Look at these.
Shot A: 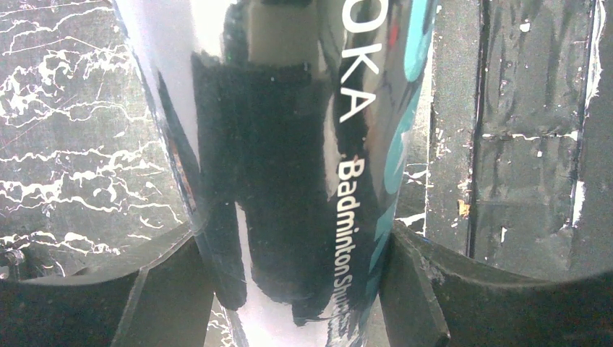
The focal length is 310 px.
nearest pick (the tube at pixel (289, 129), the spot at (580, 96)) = The tube at pixel (289, 129).
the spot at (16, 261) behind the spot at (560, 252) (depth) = 12.3 cm.
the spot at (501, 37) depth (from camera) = 22.5 cm.
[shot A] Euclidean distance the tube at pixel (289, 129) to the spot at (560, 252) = 26.1 cm.
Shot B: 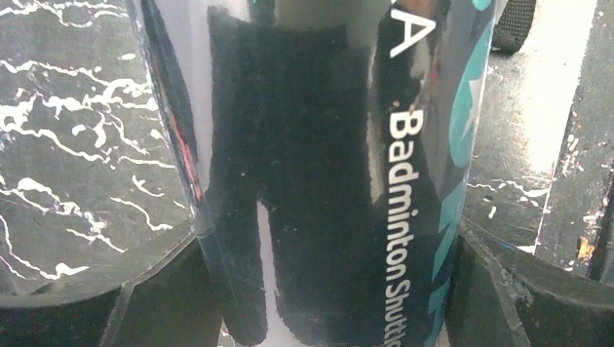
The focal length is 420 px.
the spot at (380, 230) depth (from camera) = 7.5 cm.
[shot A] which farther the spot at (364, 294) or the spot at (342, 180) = The spot at (364, 294).
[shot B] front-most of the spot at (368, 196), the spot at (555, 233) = The spot at (368, 196).
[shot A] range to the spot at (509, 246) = 23.6 cm.
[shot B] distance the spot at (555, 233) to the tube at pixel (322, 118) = 22.7 cm.
